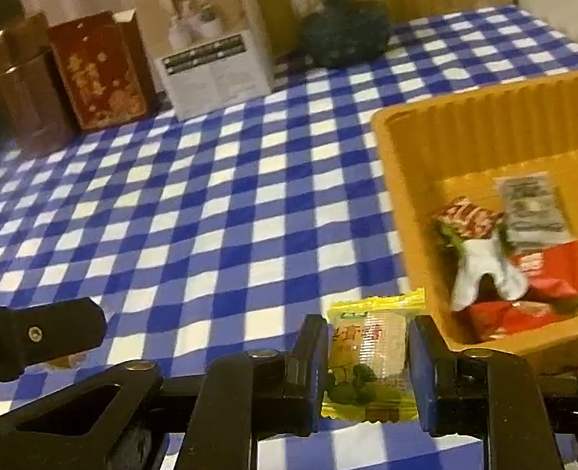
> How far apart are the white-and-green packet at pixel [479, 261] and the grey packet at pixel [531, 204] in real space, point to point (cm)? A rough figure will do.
8
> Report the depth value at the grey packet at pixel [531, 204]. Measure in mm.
362
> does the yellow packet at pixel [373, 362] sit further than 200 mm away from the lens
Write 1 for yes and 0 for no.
0
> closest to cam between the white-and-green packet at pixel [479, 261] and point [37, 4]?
white-and-green packet at pixel [479, 261]
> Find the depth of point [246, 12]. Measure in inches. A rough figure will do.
25
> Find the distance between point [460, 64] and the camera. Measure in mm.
635
